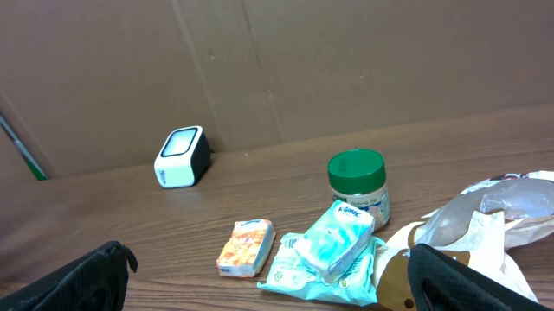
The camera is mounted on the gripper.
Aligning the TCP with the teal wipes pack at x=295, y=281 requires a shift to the right.
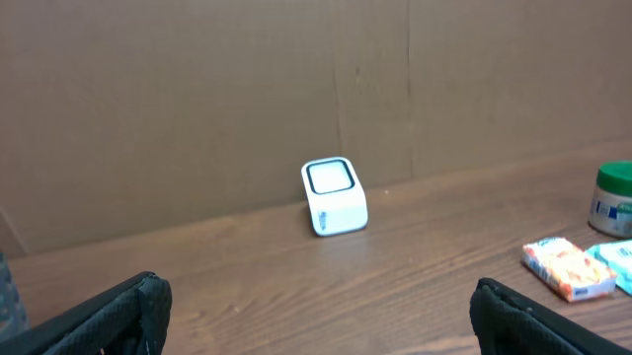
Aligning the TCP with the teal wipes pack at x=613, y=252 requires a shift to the right.
